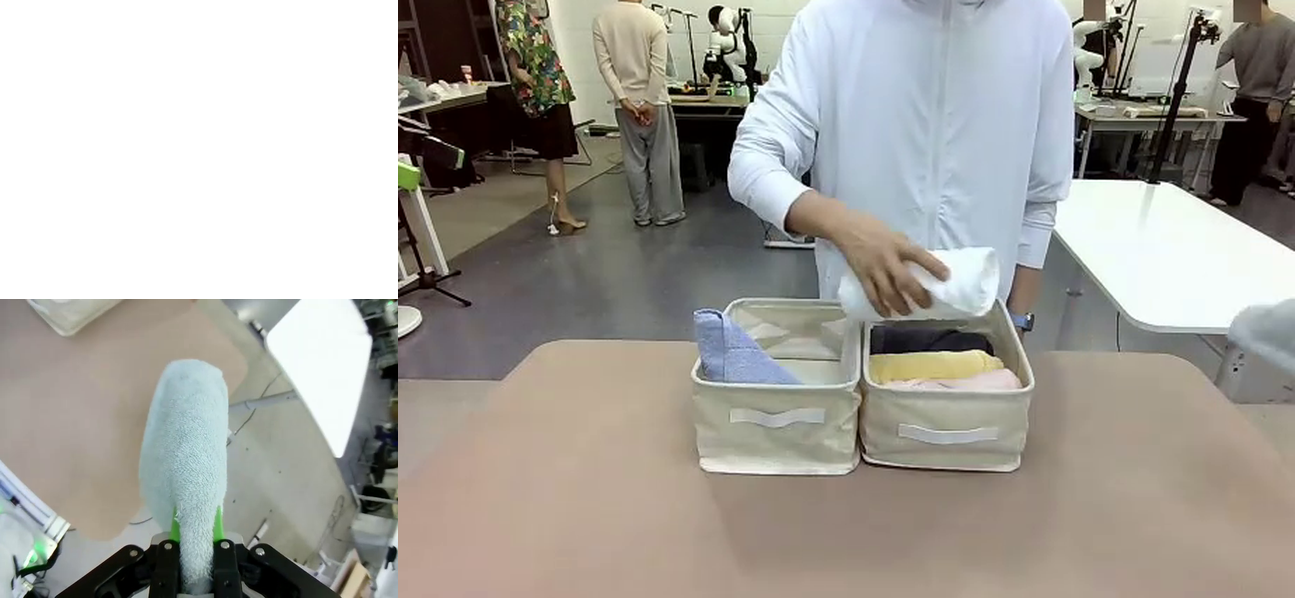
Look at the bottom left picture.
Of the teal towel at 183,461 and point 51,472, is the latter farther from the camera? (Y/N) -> Y
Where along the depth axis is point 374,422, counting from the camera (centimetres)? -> roughly 306 centimetres
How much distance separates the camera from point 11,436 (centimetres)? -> roughly 34 centimetres
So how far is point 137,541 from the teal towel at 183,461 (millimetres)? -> roughly 1359 millimetres
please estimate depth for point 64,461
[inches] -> roughly 16 inches
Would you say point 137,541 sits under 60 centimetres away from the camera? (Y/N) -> N
